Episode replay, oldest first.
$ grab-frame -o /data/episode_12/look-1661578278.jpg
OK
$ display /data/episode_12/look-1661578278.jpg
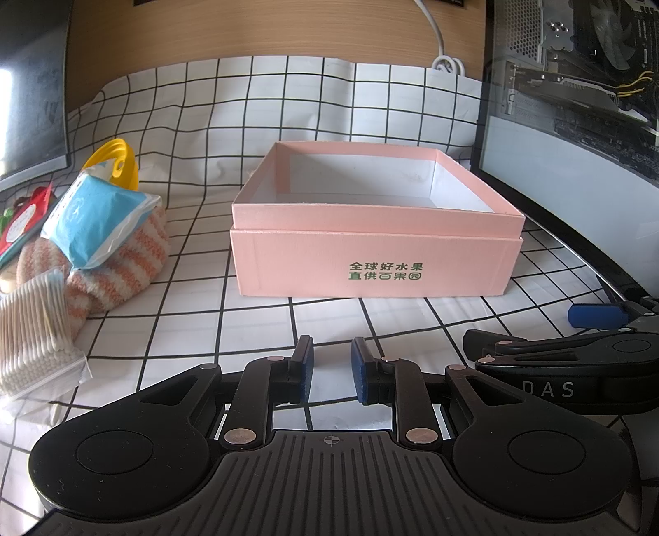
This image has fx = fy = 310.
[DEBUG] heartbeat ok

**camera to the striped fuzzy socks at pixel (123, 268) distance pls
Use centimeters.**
18.6cm

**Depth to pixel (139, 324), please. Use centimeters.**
17.9cm

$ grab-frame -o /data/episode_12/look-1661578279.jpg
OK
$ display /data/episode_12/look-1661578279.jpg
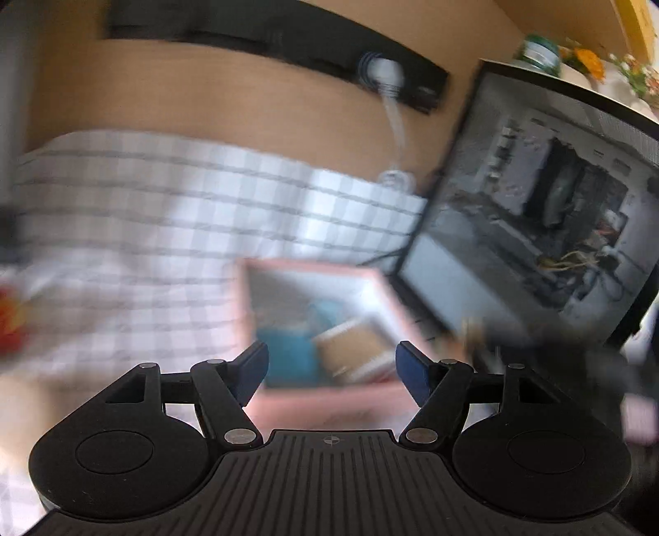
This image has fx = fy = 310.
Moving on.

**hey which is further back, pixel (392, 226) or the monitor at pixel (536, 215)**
pixel (392, 226)

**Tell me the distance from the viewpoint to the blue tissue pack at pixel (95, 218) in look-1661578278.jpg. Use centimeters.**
15.4cm

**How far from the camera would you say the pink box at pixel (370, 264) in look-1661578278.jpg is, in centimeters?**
19.6cm

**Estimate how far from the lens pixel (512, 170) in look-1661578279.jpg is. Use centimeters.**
31.4cm

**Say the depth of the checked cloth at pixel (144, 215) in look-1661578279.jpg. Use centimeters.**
31.1cm

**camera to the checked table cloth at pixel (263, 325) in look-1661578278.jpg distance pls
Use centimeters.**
18.7cm

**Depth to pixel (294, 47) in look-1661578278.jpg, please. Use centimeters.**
32.8cm

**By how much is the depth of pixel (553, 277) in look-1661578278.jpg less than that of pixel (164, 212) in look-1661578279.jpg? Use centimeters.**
8.1cm

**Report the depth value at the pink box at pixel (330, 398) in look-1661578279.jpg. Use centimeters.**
23.4cm

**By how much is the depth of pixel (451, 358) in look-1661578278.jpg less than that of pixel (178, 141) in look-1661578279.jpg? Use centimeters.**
14.1cm

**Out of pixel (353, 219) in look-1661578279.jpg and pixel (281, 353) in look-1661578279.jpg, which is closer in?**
pixel (281, 353) in look-1661578279.jpg

